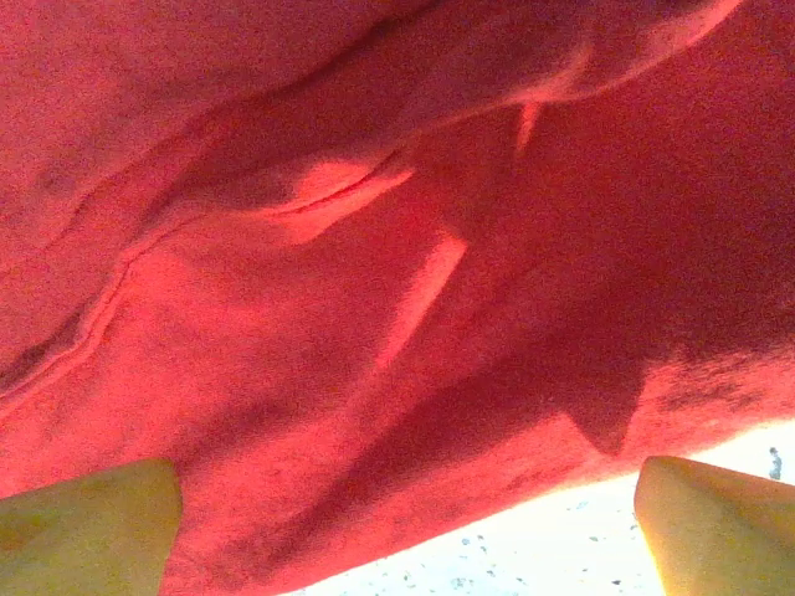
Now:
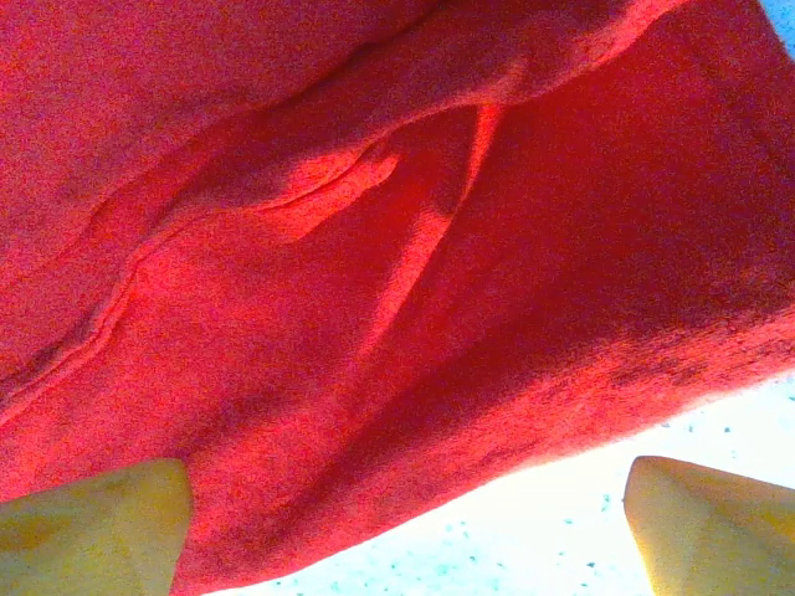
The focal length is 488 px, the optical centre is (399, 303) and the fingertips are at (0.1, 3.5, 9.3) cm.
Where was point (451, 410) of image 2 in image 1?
[476, 429]
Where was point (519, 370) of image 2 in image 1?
[554, 390]
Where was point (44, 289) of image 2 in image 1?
[26, 287]
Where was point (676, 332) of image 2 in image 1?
[735, 355]
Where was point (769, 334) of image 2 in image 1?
out of view
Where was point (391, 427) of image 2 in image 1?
[410, 445]
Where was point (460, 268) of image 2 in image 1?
[489, 276]
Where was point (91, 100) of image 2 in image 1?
[70, 79]
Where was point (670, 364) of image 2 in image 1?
[726, 390]
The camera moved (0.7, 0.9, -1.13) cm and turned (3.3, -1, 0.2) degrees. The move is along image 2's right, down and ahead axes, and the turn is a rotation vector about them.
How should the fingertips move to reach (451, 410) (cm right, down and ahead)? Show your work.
In image 1: (476, 429)
Lens distortion: small
Corrected for the turn = (476, 429) rotated by (-3.3, 1, -0.2) degrees = (487, 460)
Shift in y = 460 − 410 = 50 px
Pixels from centre = 460 − 303 = 157 px
Depth = (focal length × move down − pixels from centre × move ahead) / shift = (488 × 0.9 − 157 × (-1.13)) / 50 = (439.2 − (-177.41)) / 50 = 616.61 / 50 = 12.3 cm
Right of the camera = (x − centre x) × depth / focal length = (451 − 399) × 12.3 / 488 = 1.3 cm
Down from the camera = (y − centre y) × depth / focal length = (410 − 303) × 12.3 / 488 = 2.7 cm
Offset = (right, down, depth) − fingertips = (1.3, 2.7, 12.3) − (0.1, 3.5, 9.3) = (1.2, -0.8, 3.0) cm
If I closed now, would that point be between the fingertips? no
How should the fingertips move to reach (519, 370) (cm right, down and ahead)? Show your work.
In image 1: (554, 390)
Lens distortion: small
Corrected for the turn = (554, 390) rotated by (-3.3, 1, -0.2) degrees = (566, 419)
Shift in y = 419 − 370 = 49 px
Pixels from centre = 419 − 303 = 116 px
Depth = (focal length × move down − pixels from centre × move ahead) / shift = (488 × 0.9 − 116 × (-1.13)) / 49 = (439.2 − (-131.08)) / 49 = 570.28 / 49 = 11.6 cm
Right of the camera = (x − centre x) × depth / focal length = (519 − 399) × 11.6 / 488 = 2.9 cm
Down from the camera = (y − centre y) × depth / focal length = (370 − 303) × 11.6 / 488 = 1.6 cm
Offset = (right, down, depth) − fingertips = (2.9, 1.6, 11.6) − (0.1, 3.5, 9.3) = (2.8, -1.9, 2.3) cm
If I closed now, would that point be between the fingertips? no
